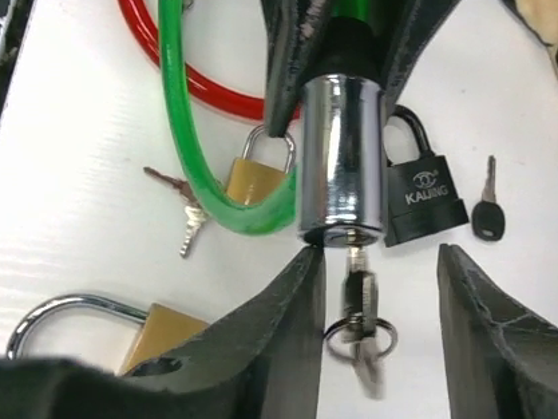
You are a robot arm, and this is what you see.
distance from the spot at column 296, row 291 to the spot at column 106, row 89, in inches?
about 9.7 in

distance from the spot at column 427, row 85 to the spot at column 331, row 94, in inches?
about 10.7 in

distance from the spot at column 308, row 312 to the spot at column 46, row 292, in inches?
about 8.6 in

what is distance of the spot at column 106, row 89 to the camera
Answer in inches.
about 12.7 in

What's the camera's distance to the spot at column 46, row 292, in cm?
about 30.0 cm

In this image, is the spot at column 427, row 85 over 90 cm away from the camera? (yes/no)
no

